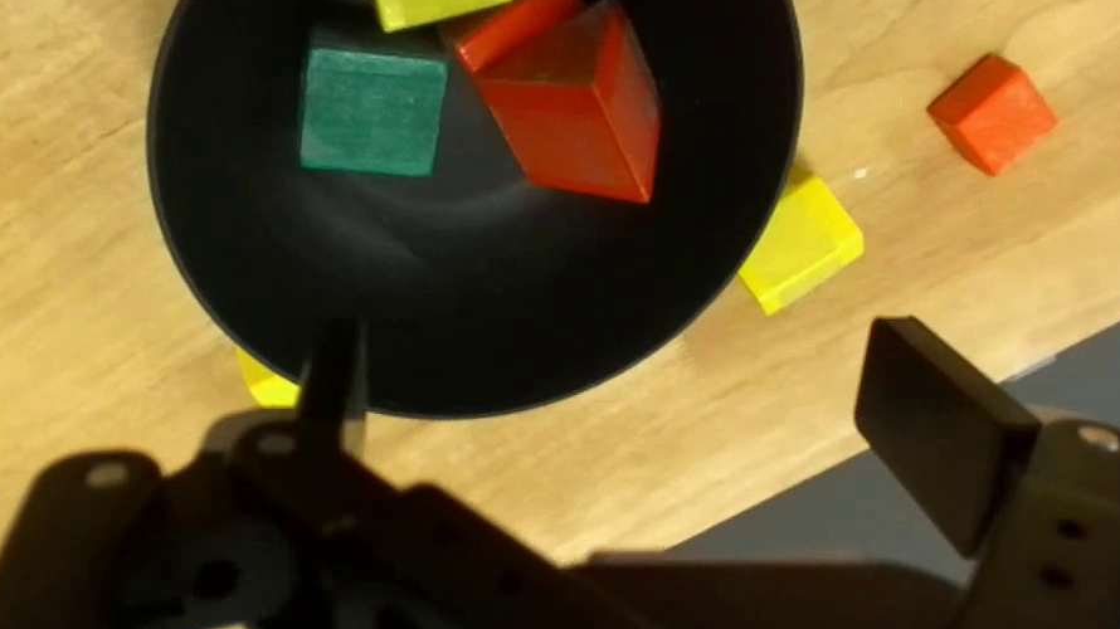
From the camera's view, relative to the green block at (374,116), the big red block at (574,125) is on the right.
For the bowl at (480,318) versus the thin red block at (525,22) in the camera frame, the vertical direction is down.
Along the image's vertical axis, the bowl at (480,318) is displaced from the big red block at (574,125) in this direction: down.
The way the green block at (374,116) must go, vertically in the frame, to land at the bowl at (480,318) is down.
